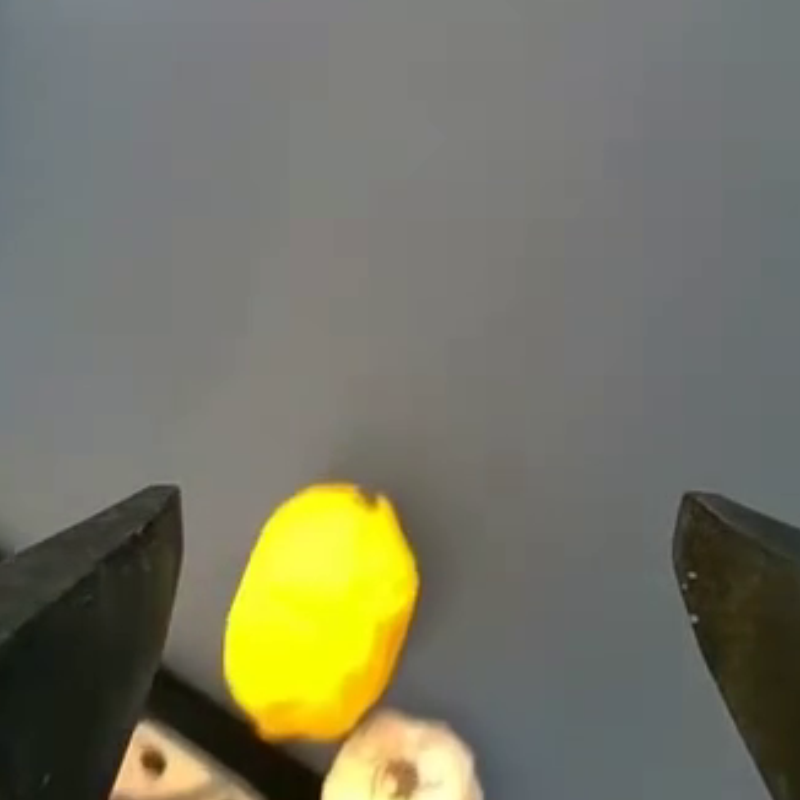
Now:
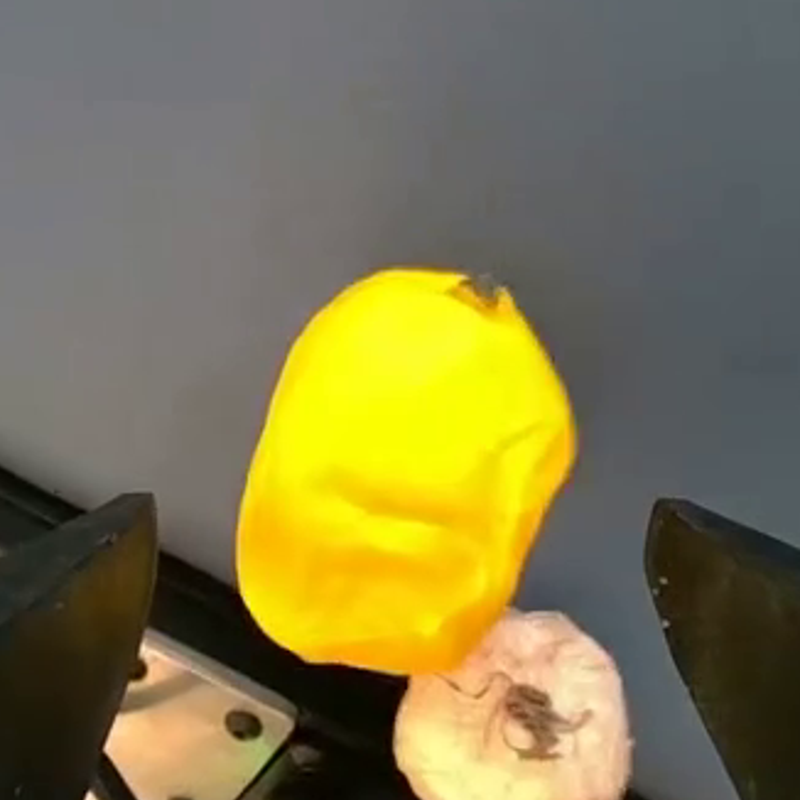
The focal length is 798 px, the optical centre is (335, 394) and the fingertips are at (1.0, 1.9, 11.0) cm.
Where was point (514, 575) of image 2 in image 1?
[386, 671]
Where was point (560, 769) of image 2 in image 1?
out of view
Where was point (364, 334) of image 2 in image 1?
[299, 519]
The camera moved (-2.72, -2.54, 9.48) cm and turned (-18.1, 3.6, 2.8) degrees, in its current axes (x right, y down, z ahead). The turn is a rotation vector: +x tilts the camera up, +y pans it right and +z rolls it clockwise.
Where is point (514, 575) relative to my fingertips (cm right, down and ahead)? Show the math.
Same point in image 1: (386, 671)
Lens distortion: small
With the camera's turn undone = (386, 671) rotated by (18.1, -3.6, -2.8) degrees = (341, 407)
Disparity in x = 341 - 514 = -173 px
Pixels from centre = 341 - 335 = 6 px
Depth = (focal length * move right - pixels from centre * move ahead) / disparity = (798 * (-2.72) - 6 * 9.48) / (-173) = (-2170.56 - 56.88) / (-173) = -2227.44 / (-173) = 12.9 cm
Right of the camera = (x - centre x) * depth / focal length = (514 - 335) * 12.9 / 798 = 2.9 cm
Down from the camera = (y - centre y) * depth / focal length = (575 - 394) * 12.9 / 798 = 2.9 cm
From the fingertips = (right, down, depth) - fingertips = (2.9, 2.9, 12.9) - (1.0, 1.9, 11.0) = (1.9, 1.0, 1.9) cm
Is that point where the fingertips would close? maybe
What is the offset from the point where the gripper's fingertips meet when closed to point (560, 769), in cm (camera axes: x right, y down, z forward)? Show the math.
Same point in image 1: out of view, so can't triangulate
Depth ≈ 13.6 cm
Right of the camera = (x - centre x) * depth / focal length = (560 - 335) * 13.6 / 798 = 3.8 cm
Down from the camera = (y - centre y) * depth / focal length = (769 - 394) * 13.6 / 798 = 6.4 cm
From the fingertips = (right, down, depth) - fingertips = (3.8, 6.4, 13.6) - (1.0, 1.9, 11.0) = (2.8, 4.5, 2.6) cm
Is that point where the fingertips would close? no
